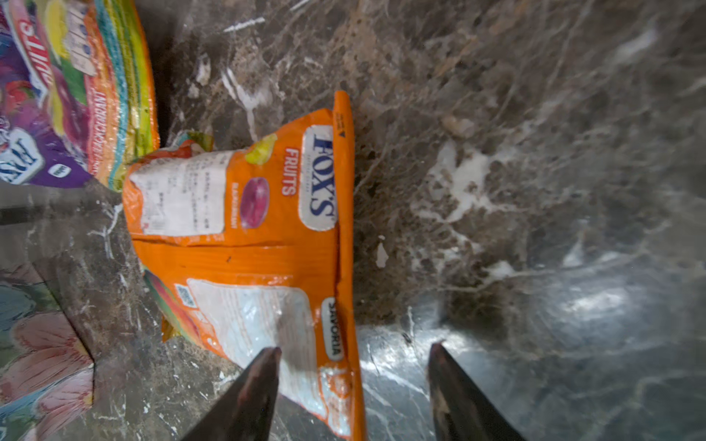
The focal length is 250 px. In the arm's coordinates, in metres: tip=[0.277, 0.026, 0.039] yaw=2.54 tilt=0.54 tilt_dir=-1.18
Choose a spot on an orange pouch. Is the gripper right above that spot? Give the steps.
Orange pouch: pixel (241, 221)
Where the gripper would land: (353, 359)
Error right in the image ~ -0.040 m
Error up in the image ~ 0.049 m
Image right, in the arm's axes = (cos(yaw), sin(yaw)) = (cos(2.54), sin(2.54)) = (-0.824, 0.566)
Image up, in the arm's axes = (-sin(yaw), cos(yaw)) = (-0.566, -0.824)
Move = error right * image right + error up * image up = -0.040 * (-0.824, 0.566) + 0.049 * (-0.566, -0.824) = (0.005, -0.063) m
New position = tip + move = (0.277, 0.026) + (0.005, -0.063) = (0.282, -0.037) m
Distance to move = sqrt(0.005**2 + (-0.063)**2) = 0.063 m
Lined up (within 0.02 m)? 0.063 >= 0.02, so no
